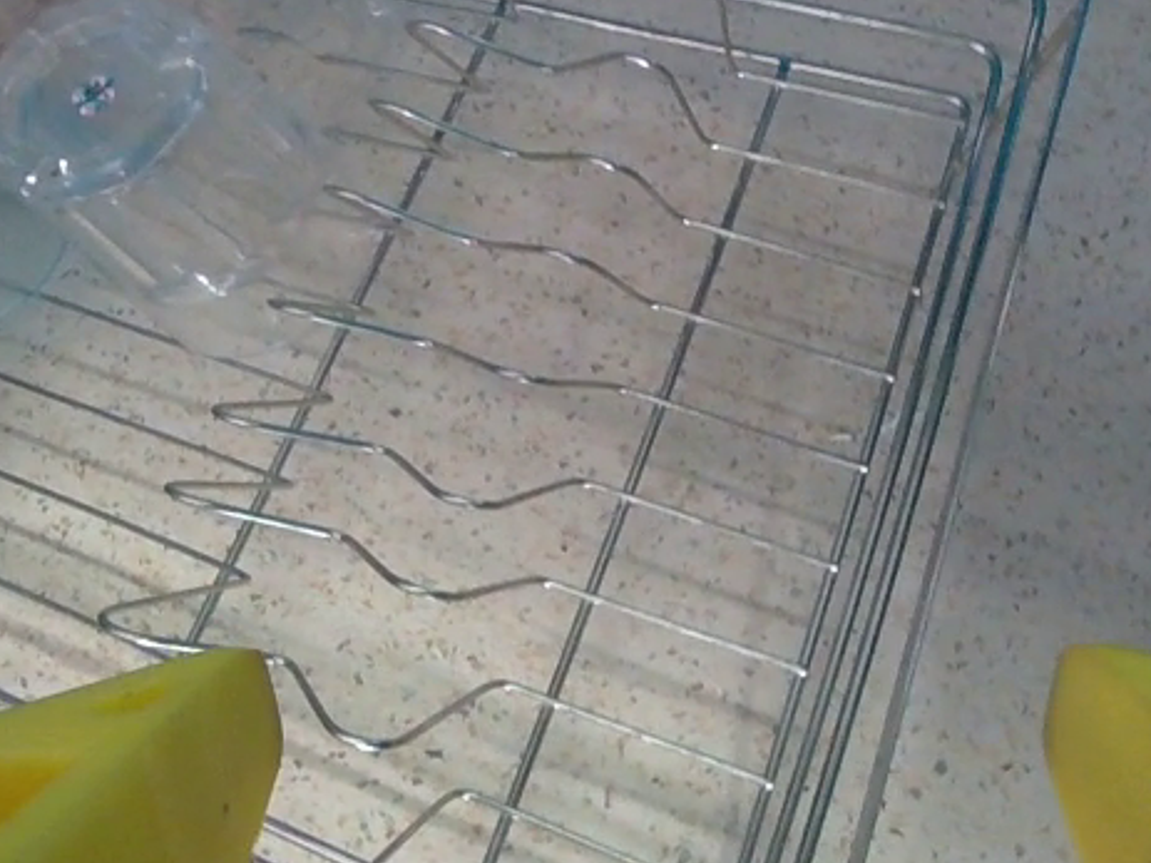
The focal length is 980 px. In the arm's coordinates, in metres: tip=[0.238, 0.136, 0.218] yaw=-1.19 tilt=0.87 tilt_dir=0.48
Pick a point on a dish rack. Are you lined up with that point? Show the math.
Dish rack: pixel (577, 530)
Going straight down, the gripper lands at: (744, 737)
Error right in the image ≈ -0.050 m
Error up in the image ≈ 0.062 m
Image right, in the arm's axes = (cos(yaw), sin(yaw)) = (cos(-1.19), sin(-1.19)) = (0.372, -0.928)
Image up, in the arm's axes = (-sin(yaw), cos(yaw)) = (0.928, 0.372)
Move = error right × image right + error up × image up = -0.050 × (0.372, -0.928) + 0.062 × (0.928, 0.372) = (0.039, 0.069) m
Target = tip + move = (0.238, 0.136) + (0.039, 0.069) = (0.277, 0.205) m
Length of the move = √(0.039² + 0.069²) = 0.079 m
Lined up (within 0.02 m)? 0.079 ≥ 0.02, so no
